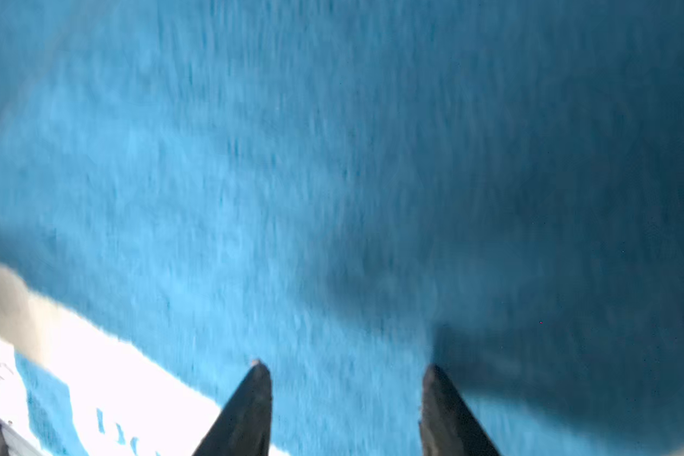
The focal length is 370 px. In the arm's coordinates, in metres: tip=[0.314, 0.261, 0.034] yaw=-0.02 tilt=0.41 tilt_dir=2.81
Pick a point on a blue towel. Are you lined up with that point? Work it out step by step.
Blue towel: pixel (475, 115)
Going straight down, the gripper lands at: (364, 339)
Gap right in the image ≈ 0.025 m
Gap up in the image ≈ 0.065 m
Image right, in the arm's axes = (cos(yaw), sin(yaw)) = (cos(-0.02), sin(-0.02)) = (1.000, -0.020)
Image up, in the arm's axes = (-sin(yaw), cos(yaw)) = (0.020, 1.000)
Move = gap right × image right + gap up × image up = 0.025 × (1.000, -0.020) + 0.065 × (0.020, 1.000) = (0.026, 0.065) m
New position = tip + move = (0.314, 0.261) + (0.026, 0.065) = (0.340, 0.326) m
Length of the move = √(0.026² + 0.065²) = 0.070 m
Lined up (within 0.02 m)? 0.070 ≥ 0.02, so no
